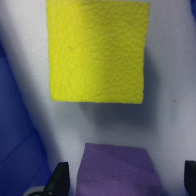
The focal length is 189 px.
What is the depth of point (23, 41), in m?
0.172
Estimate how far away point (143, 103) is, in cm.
18.8
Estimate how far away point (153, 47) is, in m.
0.176
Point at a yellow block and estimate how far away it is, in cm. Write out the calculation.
Location: (97, 53)
Endpoints: (48, 49), (144, 52)
Apparent size = sqrt((144 - 48)^2 + (52 - 49)^2) = 96 px
Physical size: about 5.8 cm
Distance = focal length * physical size / apparent size = 189 * 5.8 / 96 = 11.4 cm
